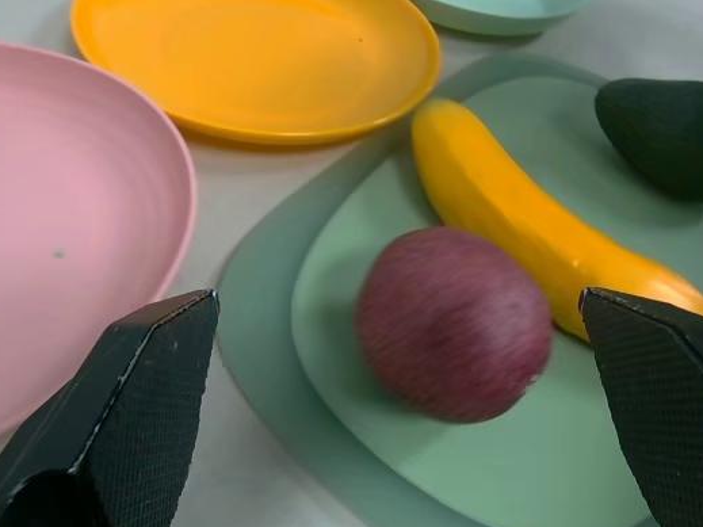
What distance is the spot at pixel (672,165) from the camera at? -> 10.0 inches.
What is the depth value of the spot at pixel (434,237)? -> 6.3 inches.
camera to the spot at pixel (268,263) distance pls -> 8.1 inches.
